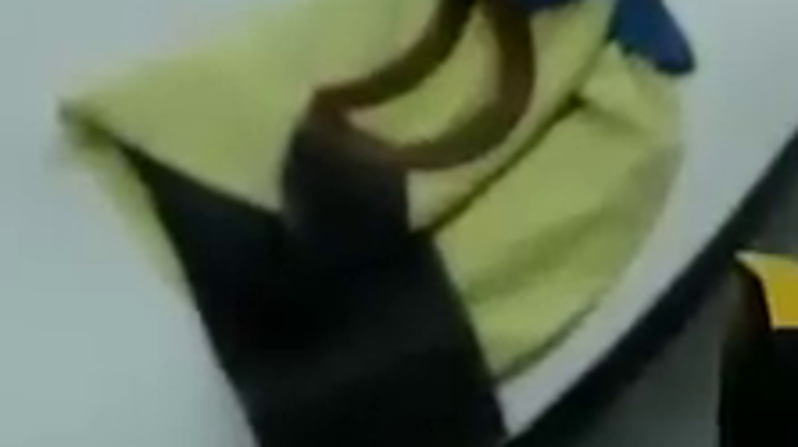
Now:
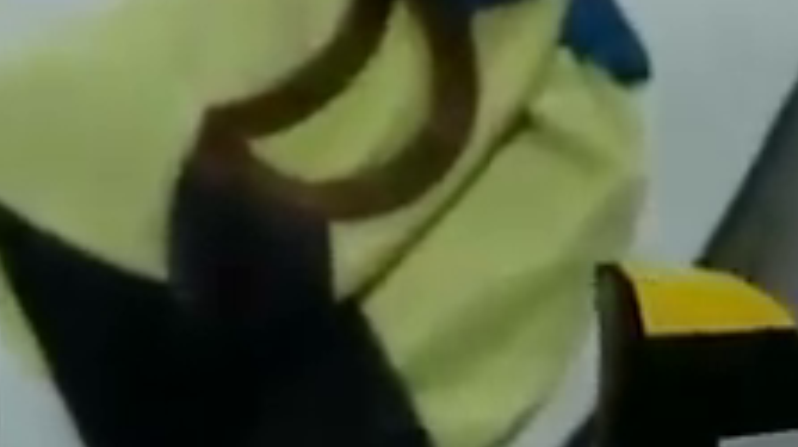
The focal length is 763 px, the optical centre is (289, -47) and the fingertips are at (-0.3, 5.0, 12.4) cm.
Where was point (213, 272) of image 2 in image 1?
[314, 210]
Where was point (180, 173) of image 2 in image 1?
[293, 137]
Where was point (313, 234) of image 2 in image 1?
[394, 181]
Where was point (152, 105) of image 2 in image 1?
[274, 86]
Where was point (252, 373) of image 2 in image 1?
[342, 283]
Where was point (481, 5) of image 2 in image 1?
[538, 7]
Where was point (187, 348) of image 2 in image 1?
[292, 266]
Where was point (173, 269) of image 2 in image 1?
[285, 206]
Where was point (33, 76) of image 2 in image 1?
[184, 65]
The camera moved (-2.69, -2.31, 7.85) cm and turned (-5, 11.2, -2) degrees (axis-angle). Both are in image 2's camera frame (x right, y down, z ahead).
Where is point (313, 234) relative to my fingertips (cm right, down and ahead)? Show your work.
In image 1: (394, 181)
Lens distortion: small
Corrected for the turn = (394, 181) rotated by (5, -11.2, 2) degrees = (237, 110)
Shift in y = 110 - 234 = -124 px
Pixels from centre = 110 - (-47) = 157 px
Depth = (focal length * move down - pixels from centre * move ahead) / shift = (763 * (-2.31) - 157 * 7.85) / (-124) = (-1762.53 - 1232.45) / (-124) = -2994.98 / (-124) = 24.2 cm
Right of the camera ~ 0.8 cm
Down from the camera ~ 9.3 cm
From the fingertips = (right, down, depth) - fingertips = (0.8, 9.3, 24.2) - (-0.3, 5.0, 12.4) = (1.1, 4.3, 11.8) cm
Between the fingers? no
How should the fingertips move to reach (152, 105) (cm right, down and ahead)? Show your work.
In image 1: (274, 86)
Lens distortion: small
Corrected for the turn = (274, 86) rotated by (5, -11.2, 2) degrees = (120, 17)
Shift in y = 17 - 105 = -88 px
Pixels from centre = 17 - (-47) = 64 px
Depth = (focal length * move down - pixels from centre * move ahead) / shift = (763 * (-2.31) - 64 * 7.85) / (-88) = (-1762.53 - 502.4) / (-88) = -2264.93 / (-88) = 25.7 cm
Right of the camera ~ -4.7 cm
Down from the camera ~ 5.3 cm
From the fingertips = (right, down, depth) - fingertips = (-4.7, 5.3, 25.7) - (-0.3, 5.0, 12.4) = (-4.4, 0.3, 13.3) cm
Between the fingers? no
